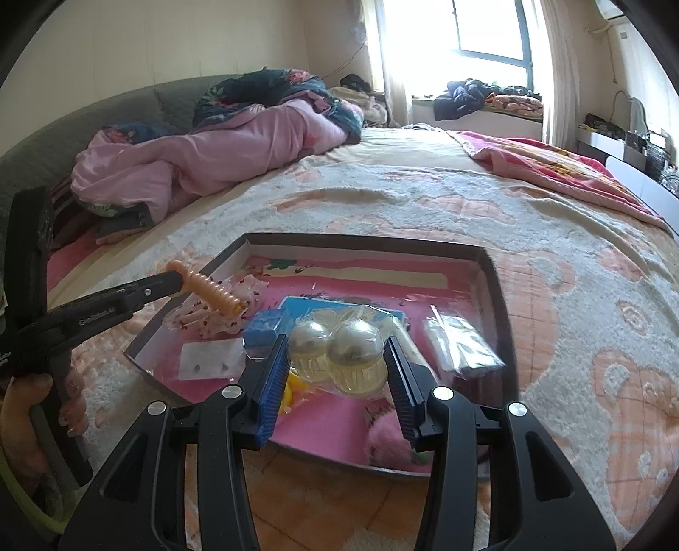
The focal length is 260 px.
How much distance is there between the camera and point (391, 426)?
0.123m

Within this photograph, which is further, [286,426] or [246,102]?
[246,102]

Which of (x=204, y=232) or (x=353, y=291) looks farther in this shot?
(x=204, y=232)

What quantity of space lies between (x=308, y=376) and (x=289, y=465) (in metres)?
0.082

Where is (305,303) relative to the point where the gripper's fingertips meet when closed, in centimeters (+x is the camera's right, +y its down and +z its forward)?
(-3.2, -1.2, 12.8)

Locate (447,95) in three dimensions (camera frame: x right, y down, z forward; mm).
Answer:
(1115, -1837, 1958)

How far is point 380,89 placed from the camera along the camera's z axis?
6.716ft

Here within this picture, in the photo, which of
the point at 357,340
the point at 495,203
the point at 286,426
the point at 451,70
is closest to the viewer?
the point at 357,340

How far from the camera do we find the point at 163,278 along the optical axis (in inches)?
6.79

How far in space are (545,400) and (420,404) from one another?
161 mm

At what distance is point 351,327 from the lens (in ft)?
0.352

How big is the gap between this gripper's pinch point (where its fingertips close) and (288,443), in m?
0.083

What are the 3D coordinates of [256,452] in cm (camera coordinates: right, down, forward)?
(-5.4, 11.8, 14.2)

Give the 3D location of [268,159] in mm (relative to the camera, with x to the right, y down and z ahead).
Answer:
(-206, -364, 716)

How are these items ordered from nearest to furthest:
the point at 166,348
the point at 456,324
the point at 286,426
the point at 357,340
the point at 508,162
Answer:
the point at 357,340 → the point at 286,426 → the point at 456,324 → the point at 166,348 → the point at 508,162

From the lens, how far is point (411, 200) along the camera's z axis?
446 mm

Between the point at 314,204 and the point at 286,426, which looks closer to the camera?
the point at 286,426

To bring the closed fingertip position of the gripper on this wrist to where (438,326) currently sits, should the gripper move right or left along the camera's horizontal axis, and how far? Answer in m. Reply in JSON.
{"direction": "right", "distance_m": 0.076}

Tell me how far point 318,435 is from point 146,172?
765 mm

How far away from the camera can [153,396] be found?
0.576ft

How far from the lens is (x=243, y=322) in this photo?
0.225m

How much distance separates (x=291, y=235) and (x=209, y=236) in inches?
8.55

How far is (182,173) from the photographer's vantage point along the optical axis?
0.609 meters

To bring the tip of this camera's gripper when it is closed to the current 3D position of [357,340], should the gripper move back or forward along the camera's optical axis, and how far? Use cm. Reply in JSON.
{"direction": "back", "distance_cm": 2.7}

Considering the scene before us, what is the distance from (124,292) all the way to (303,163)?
67.4 centimetres

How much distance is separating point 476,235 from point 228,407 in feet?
1.216

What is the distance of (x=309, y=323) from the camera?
4.57 inches
